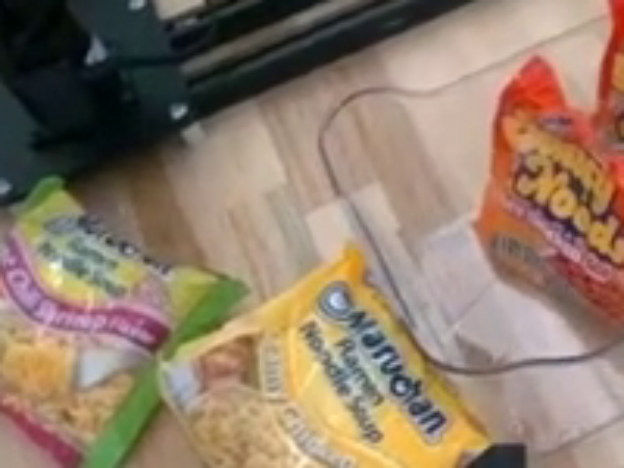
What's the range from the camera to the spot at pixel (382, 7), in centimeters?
It's about 64.8 cm away.
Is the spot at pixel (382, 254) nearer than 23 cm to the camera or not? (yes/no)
no
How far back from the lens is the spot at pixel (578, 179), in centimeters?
The spot at pixel (578, 179) sits about 44.5 cm away.
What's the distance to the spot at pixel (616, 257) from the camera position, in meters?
0.431 m, roughly.
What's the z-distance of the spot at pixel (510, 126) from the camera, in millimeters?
The spot at pixel (510, 126) sits about 471 mm away.
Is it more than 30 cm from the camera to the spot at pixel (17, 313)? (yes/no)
yes
